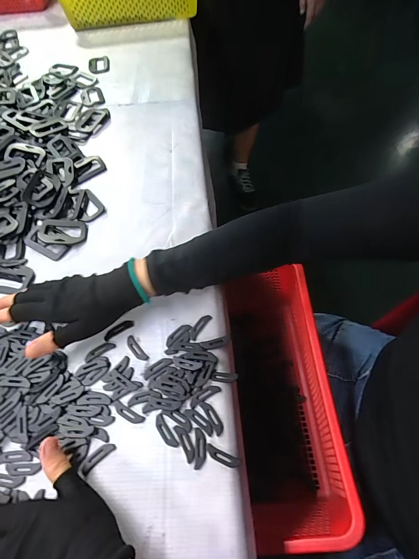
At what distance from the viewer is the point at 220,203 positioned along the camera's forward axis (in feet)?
4.78

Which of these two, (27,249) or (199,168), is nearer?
(27,249)

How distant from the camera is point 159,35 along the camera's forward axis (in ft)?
2.44

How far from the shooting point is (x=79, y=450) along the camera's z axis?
1.001ft

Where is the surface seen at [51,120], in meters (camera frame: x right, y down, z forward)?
(-0.288, -0.290, 0.565)

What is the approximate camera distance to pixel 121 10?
748mm

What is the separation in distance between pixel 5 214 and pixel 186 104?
37.9 cm

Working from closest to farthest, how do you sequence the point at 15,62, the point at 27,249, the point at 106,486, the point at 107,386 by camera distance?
the point at 106,486 < the point at 107,386 < the point at 27,249 < the point at 15,62

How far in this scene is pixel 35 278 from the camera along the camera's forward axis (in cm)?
41.7

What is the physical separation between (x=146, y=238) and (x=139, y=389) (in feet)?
0.68

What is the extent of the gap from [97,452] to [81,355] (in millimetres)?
104

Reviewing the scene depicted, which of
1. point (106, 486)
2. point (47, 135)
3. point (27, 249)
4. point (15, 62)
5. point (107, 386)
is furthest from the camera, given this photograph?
point (15, 62)

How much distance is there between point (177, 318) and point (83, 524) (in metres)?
0.20

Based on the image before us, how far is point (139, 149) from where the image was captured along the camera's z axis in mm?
530

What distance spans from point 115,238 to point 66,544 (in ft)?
1.08

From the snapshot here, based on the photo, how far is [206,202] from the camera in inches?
18.50

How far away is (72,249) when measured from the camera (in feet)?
1.41

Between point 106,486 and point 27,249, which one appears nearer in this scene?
point 106,486

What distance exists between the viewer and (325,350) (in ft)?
1.60

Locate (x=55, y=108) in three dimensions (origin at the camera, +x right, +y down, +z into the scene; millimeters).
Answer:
(-299, -332, 602)

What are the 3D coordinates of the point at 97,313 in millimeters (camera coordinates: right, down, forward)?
(-120, 37, 334)

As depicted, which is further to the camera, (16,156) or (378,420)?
(16,156)

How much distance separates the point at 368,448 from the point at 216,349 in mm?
206
